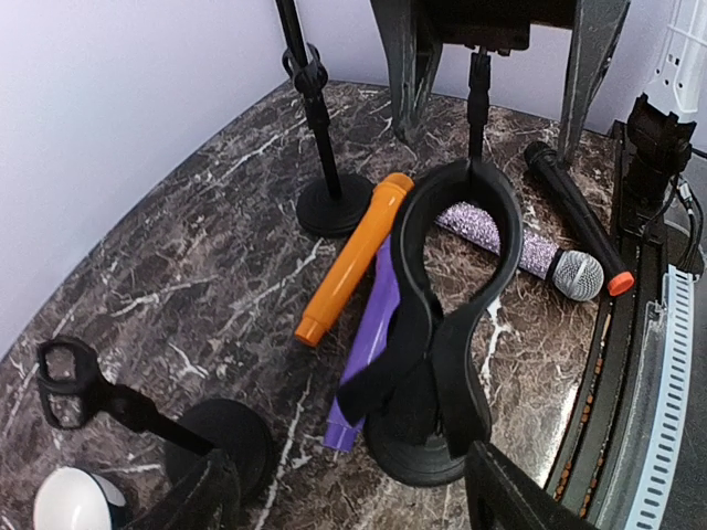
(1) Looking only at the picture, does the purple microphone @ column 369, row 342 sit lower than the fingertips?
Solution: No.
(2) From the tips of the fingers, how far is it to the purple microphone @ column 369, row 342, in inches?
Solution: Close to 9.7 inches.
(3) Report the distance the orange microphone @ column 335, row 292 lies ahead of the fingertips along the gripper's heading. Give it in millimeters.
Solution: 277 millimeters forward.
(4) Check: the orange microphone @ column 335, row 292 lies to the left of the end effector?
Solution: Yes.
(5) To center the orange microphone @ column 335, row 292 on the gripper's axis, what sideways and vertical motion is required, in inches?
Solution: Shift 0.5 inches left and 3.6 inches down.
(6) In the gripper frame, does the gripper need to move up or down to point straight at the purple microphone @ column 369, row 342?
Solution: The gripper should go down.
